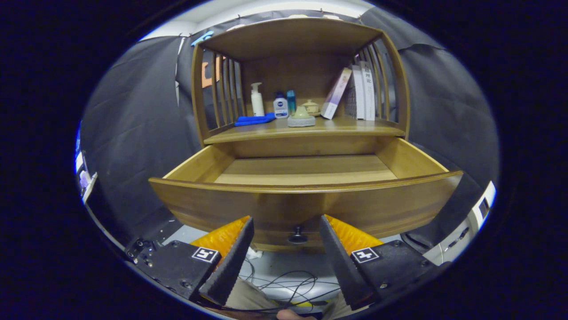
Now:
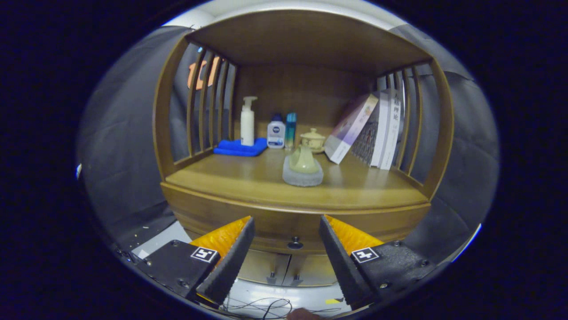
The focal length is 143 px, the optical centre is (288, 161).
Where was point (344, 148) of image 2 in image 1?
[332, 107]
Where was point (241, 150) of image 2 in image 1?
[256, 120]
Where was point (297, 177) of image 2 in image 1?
[297, 121]
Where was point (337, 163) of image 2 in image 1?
[330, 118]
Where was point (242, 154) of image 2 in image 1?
[257, 122]
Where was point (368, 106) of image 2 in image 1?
[344, 76]
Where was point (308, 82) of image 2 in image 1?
[298, 66]
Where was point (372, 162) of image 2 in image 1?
[358, 116]
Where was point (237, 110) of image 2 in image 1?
[247, 94]
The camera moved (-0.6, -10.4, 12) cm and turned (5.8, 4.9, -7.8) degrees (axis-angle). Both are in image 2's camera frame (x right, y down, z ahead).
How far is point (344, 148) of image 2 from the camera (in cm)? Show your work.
Match in image 1: (332, 107)
Lens distortion: too large to triangulate
Depth by eye ≈ 34.1 cm
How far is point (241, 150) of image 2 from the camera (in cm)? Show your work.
Match in image 1: (256, 120)
Lens distortion: too large to triangulate
Depth by eye ≈ 37.7 cm
